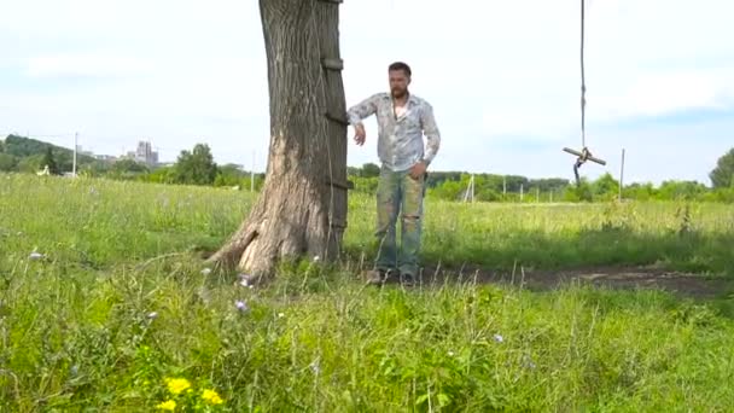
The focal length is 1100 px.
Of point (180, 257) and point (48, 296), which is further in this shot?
point (180, 257)

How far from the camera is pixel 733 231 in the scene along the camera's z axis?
543 inches

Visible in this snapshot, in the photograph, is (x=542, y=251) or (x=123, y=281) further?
(x=542, y=251)

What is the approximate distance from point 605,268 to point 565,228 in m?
4.00

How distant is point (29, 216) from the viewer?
10453mm

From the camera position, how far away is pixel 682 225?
45.8 feet

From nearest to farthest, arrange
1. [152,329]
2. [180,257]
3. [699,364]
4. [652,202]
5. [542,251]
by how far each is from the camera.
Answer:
[152,329] → [699,364] → [180,257] → [542,251] → [652,202]

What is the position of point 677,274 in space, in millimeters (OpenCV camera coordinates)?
(3042, 667, 10719)

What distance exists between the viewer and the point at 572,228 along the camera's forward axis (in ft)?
49.8

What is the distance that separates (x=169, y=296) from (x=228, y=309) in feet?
1.53

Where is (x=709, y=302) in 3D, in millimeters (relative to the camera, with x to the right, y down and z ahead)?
(2563, 719, 8203)

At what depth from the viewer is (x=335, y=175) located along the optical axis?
912 centimetres

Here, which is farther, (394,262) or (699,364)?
(394,262)

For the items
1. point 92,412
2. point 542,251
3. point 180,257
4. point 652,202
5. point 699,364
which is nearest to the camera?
point 92,412

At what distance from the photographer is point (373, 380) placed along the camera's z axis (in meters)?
4.66

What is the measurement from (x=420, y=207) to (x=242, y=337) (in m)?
4.94

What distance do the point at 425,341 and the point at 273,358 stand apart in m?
1.11

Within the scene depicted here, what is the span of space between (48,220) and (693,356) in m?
6.40

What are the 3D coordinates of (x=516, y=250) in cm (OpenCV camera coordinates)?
(160, 47, 1172)

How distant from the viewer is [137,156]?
45.0 m

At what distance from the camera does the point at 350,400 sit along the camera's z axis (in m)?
4.33

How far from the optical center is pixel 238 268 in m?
8.57

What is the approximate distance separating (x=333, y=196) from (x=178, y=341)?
4.61 m
